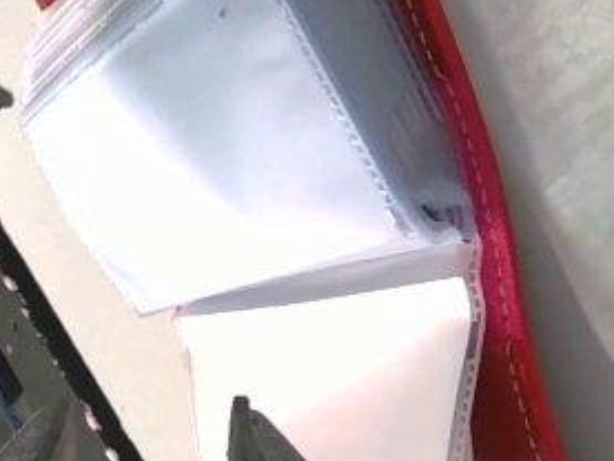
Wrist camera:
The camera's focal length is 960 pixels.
Query: How much farther from the viewer is the surface at <502, 304> than the surface at <52, 446>?
Options: 9 centimetres | 4 centimetres
Result: 4 centimetres
Query: How much farther from the viewer is the surface at <196, 439> than the surface at <273, 247>?
Options: 5 centimetres | 8 centimetres | 3 centimetres
Result: 8 centimetres
Query: How far back from the lens is the surface at <366, 222>?
Options: 16 centimetres | 8 centimetres | 4 centimetres | 30 centimetres
Result: 16 centimetres
Query: Distance between the surface at <513, 209> and the surface at <196, 439> please
Options: 21 centimetres | 13 centimetres | 8 centimetres | 5 centimetres
Result: 13 centimetres
Query: At what distance from the camera does the surface at <475, 224> appear?
Options: 16 centimetres | 77 centimetres | 169 centimetres | 35 centimetres
Result: 16 centimetres
Query: Let me know the depth of the surface at <513, 209>.
Options: 9 centimetres | 5 centimetres | 28 centimetres | 16 centimetres
Result: 16 centimetres
Query: Any idea how far the surface at <273, 247> is from the surface at <366, 222>?
Options: 7 centimetres | 2 centimetres | 1 centimetre | 4 centimetres
Result: 2 centimetres
